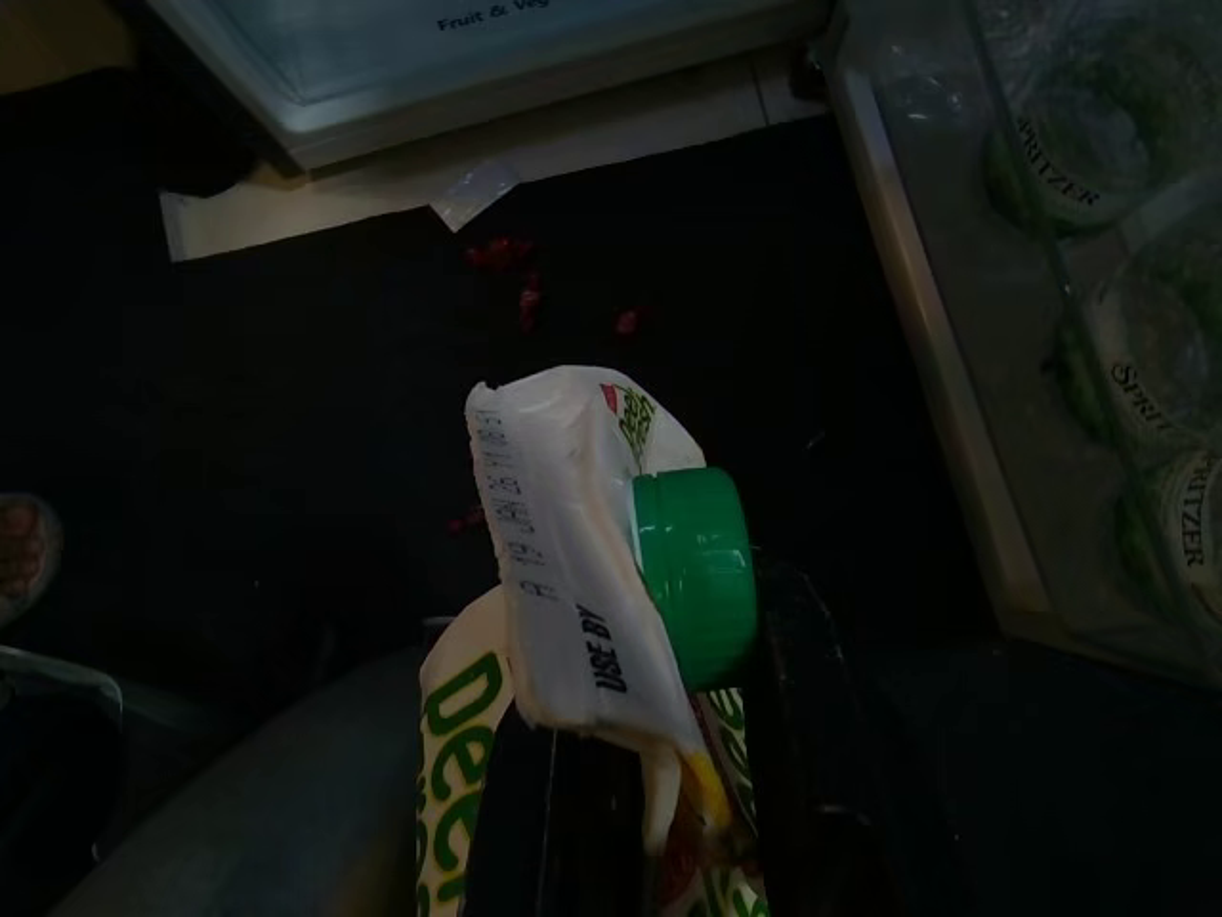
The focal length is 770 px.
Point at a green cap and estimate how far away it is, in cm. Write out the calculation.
Position in the image: (697, 572)
Edge pixels: (682, 470), (715, 687)
Span in pixels = sqrt((715 - 682)**2 + (687 - 470)**2) = 219 px
True span ~ 2.5 cm
Distance from the camera = focal length * true span / span in pixels = 770 * 2.5 / 219 = 8.8 cm
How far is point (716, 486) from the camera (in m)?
0.090
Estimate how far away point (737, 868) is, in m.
0.083
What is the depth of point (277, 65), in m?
0.593
